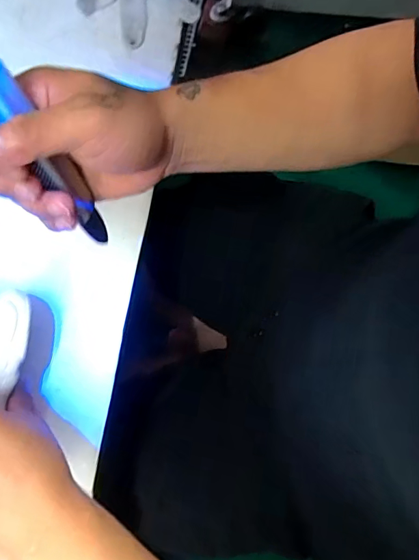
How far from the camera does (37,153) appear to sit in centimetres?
21.1

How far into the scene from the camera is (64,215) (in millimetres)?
254

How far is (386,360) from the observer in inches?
13.98

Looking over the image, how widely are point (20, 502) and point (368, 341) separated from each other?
0.30 meters

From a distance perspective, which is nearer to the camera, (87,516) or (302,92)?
(87,516)

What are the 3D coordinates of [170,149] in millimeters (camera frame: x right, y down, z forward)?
(-27, -83, 272)

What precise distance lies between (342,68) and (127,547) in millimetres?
358

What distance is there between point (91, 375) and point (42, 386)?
0.05 m

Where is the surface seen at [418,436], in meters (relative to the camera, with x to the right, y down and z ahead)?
(0.134, 0.103, 0.300)

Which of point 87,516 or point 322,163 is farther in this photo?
point 322,163

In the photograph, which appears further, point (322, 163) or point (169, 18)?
point (169, 18)

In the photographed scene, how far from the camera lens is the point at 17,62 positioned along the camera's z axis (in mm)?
466

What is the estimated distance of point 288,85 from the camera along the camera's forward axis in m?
0.31

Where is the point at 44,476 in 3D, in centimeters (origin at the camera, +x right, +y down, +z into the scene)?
(-10.9, 12.8, 26.5)

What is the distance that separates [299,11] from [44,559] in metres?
1.46

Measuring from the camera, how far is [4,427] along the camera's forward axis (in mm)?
271

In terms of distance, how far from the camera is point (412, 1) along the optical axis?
1.21 metres

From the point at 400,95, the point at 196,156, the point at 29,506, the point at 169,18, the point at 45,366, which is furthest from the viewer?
the point at 169,18

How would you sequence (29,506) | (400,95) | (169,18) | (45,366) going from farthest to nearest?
(169,18) > (45,366) > (400,95) > (29,506)

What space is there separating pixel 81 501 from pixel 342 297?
0.31m

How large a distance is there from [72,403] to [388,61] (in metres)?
0.39

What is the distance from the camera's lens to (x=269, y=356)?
1.684 ft

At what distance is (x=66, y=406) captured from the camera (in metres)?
0.39
